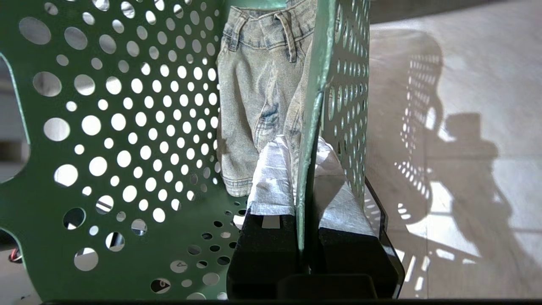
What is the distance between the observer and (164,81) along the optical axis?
0.217 metres

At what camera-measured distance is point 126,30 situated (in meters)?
0.190

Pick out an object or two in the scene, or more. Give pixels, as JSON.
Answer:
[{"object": "basket", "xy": [127, 127]}]

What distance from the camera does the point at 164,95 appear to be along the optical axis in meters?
0.217

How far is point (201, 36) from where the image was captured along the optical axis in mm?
249

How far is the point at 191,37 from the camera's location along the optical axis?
0.769 ft

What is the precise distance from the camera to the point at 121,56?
7.71 inches
